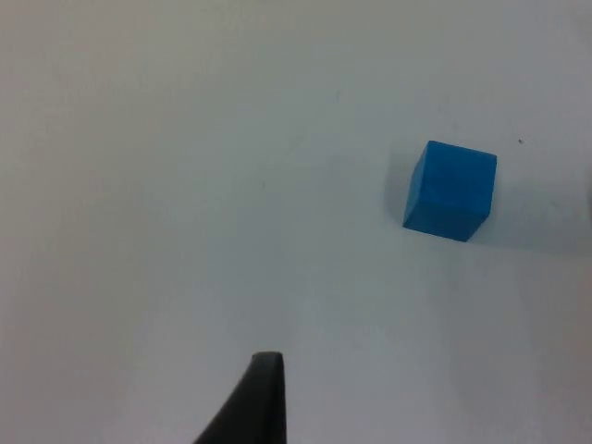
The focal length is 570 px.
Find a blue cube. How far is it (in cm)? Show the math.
Position in the image: (450, 190)
Opposite edges: (441, 235), (461, 147)
Size in the image = sqrt((461 - 441)^2 + (235 - 147)^2) = 90 px
Physical size: about 6.6 cm
Depth = focal length * physical size / size in the image = 570 * 6.6 / 90 = 41.8 cm
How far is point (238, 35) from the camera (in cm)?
49.5
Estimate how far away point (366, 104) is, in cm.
47.3
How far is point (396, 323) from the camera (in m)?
0.398
